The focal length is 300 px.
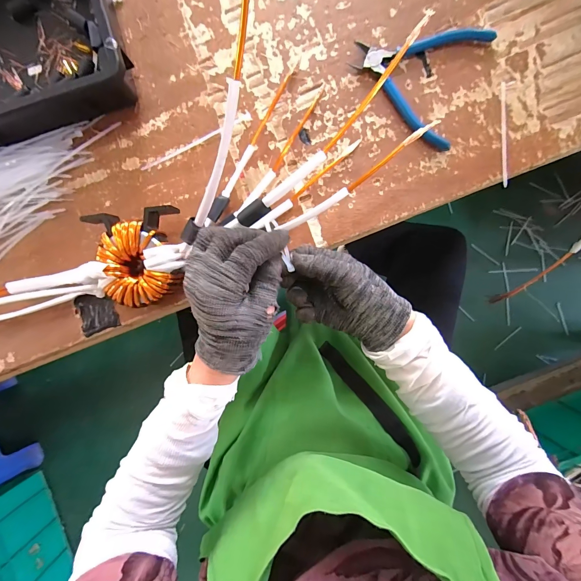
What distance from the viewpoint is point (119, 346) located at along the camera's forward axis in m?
1.268

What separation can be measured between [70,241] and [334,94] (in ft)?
1.202

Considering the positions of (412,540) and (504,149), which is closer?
(412,540)

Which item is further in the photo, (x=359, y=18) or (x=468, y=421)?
(x=359, y=18)

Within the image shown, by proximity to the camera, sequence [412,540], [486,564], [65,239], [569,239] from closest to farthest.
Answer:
[486,564], [412,540], [65,239], [569,239]

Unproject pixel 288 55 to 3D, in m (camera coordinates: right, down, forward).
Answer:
(-0.002, -0.275, 0.347)

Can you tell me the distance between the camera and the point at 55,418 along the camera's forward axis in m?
1.160

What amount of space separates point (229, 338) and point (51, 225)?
307 mm

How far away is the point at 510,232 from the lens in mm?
1003

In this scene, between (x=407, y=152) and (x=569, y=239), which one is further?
(x=569, y=239)

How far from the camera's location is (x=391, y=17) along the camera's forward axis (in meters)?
0.334

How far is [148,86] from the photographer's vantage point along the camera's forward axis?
361mm

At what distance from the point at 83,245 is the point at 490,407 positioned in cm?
49.8

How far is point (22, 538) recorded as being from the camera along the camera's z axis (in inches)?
39.75

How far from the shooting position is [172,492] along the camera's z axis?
0.932 feet

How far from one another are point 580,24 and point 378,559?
0.553m

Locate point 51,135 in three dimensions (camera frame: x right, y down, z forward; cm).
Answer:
(-28.9, -18.7, 35.8)

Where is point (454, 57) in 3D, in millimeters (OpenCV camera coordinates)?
(182, -259, 329)

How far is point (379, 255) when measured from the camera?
71.9cm

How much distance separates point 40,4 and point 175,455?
55.2cm

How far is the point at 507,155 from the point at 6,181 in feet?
1.924

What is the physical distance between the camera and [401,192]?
33.4 cm

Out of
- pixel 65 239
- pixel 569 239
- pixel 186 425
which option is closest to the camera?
pixel 186 425
